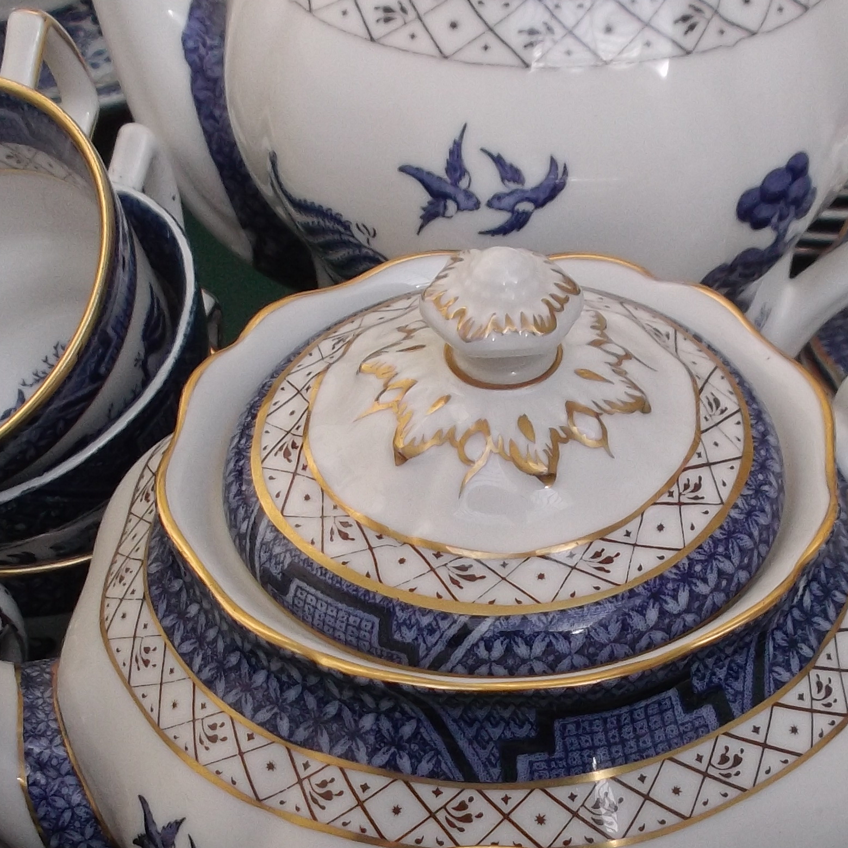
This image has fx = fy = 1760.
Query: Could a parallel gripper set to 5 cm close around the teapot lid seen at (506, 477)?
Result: No.
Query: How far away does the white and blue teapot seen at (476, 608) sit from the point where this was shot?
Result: Approx. 27.8 cm.
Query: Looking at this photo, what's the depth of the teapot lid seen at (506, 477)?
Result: Approx. 28.7 cm.
